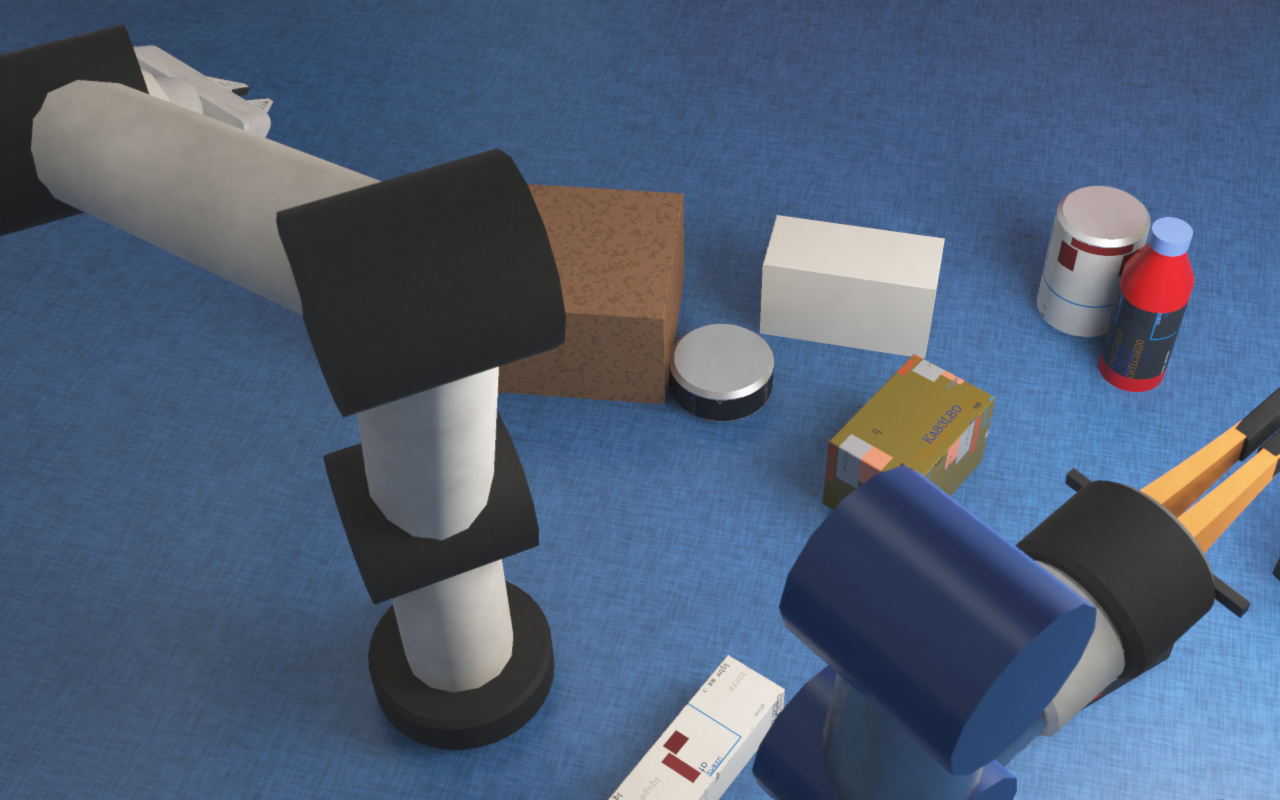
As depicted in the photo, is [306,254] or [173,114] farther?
[173,114]

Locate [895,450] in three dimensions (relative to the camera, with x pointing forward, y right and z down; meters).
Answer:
(1.149, 0.187, 0.037)

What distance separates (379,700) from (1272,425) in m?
0.61

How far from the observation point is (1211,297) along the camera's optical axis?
1.35 m

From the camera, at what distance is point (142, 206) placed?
805mm

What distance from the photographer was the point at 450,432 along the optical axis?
0.80m

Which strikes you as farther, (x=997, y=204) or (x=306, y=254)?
(x=997, y=204)

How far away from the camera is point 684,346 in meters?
1.28

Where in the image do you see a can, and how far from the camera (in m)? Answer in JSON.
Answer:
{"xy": [1089, 258], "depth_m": 1.258}

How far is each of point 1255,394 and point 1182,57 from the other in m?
0.46

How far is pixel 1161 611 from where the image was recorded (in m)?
0.69

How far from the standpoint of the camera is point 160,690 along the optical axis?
1.11 m

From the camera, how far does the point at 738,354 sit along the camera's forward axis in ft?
4.18

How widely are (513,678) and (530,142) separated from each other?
62.8 cm

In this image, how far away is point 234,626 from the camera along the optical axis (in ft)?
3.77

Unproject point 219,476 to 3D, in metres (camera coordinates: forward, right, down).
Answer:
(1.247, -0.334, 0.061)

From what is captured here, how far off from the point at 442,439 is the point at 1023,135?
893 mm

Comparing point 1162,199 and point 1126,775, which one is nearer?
point 1126,775
